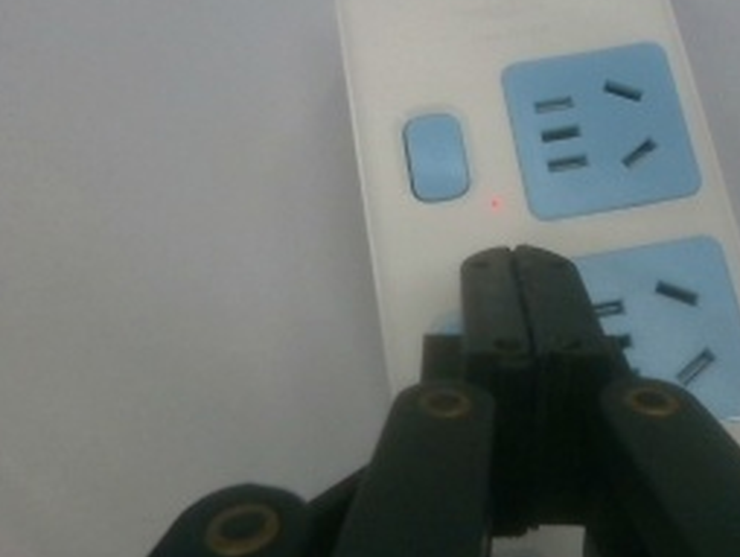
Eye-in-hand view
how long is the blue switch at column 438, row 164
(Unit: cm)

The maximum extent of the blue switch at column 438, row 164 is roughly 1.8 cm.

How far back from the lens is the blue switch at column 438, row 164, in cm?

The camera is separated from the blue switch at column 438, row 164 by 12.5 cm.

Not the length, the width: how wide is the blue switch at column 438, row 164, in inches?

Side to side, the width of the blue switch at column 438, row 164 is about 0.5 in.

